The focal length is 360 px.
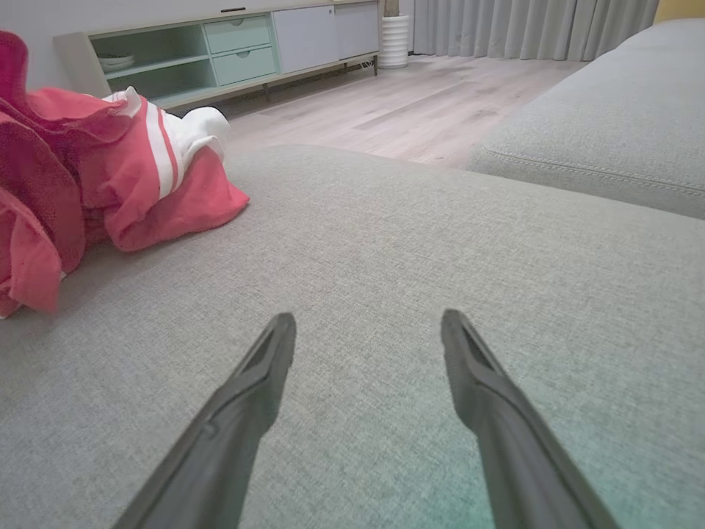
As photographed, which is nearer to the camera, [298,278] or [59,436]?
[59,436]

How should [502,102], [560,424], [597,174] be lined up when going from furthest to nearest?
[502,102]
[597,174]
[560,424]

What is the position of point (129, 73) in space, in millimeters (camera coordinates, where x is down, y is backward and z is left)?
(-892, -1763, 1043)

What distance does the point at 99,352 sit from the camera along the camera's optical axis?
18.0 cm

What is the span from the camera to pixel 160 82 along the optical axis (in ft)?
6.357

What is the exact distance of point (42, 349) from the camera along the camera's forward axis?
190mm

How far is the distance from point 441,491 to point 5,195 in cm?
22.9

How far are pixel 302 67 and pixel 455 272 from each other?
2.601 metres

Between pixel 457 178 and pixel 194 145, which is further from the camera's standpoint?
pixel 457 178

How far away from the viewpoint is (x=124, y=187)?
236 millimetres

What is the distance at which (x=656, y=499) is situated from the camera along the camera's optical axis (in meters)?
0.094

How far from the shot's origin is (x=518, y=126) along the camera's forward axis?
1.667ft

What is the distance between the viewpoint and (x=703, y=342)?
0.137m

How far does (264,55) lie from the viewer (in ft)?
7.197

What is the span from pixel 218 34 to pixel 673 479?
2.366m

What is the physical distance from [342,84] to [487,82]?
3.374ft

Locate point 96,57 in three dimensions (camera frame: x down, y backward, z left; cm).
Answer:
(-88.3, -160.1, 109.2)

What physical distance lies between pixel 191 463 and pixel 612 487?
11.7cm

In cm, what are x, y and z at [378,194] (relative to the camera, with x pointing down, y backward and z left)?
(-5.5, -29.3, -2.1)

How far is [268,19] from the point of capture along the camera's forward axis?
7.012 feet

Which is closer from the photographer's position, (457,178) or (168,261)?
(168,261)

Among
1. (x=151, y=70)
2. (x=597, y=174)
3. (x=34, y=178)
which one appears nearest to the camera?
(x=34, y=178)

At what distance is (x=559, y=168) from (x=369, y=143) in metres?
1.253
